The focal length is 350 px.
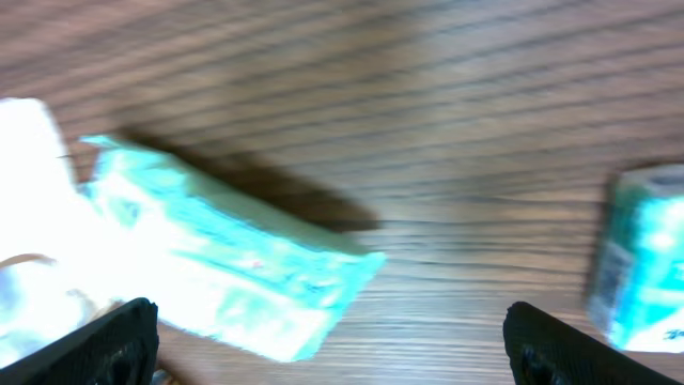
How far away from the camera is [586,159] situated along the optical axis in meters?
0.137

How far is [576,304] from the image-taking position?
16.8cm

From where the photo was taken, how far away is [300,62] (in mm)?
132

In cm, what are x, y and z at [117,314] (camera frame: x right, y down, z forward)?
(-5.2, 2.9, 8.0)

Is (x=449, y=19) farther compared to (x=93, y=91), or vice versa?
(x=93, y=91)

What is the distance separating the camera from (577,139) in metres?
0.134

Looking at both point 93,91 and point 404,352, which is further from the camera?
point 404,352

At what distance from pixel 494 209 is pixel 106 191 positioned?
0.160 m

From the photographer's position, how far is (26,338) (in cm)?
18.5

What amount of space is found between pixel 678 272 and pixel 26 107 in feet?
0.885

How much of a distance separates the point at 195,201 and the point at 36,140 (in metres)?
0.086

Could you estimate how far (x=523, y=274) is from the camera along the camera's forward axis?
0.163 metres

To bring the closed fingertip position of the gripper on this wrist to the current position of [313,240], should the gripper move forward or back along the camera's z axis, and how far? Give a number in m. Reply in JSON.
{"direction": "forward", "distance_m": 0.049}

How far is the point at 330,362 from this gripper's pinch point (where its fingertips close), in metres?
0.126

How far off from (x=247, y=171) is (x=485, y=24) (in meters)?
0.110

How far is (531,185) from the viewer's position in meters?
0.144

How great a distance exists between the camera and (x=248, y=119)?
144mm

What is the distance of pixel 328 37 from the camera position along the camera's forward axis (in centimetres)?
12.7

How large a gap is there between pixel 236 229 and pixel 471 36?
0.374ft

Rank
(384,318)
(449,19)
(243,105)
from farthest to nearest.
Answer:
1. (384,318)
2. (243,105)
3. (449,19)

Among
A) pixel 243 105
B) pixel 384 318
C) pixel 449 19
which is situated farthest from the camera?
pixel 384 318

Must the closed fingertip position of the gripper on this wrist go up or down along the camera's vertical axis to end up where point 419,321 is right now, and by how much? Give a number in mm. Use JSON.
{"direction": "down", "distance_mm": 34}

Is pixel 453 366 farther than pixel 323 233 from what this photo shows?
Yes

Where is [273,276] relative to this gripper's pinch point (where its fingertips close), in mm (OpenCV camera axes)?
(-28, 2, 53)

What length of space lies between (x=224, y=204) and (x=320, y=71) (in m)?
0.064

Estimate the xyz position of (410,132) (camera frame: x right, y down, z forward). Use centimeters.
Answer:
(2.9, -2.4, 13.9)

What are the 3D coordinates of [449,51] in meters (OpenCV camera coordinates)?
(0.040, -0.050, 0.125)
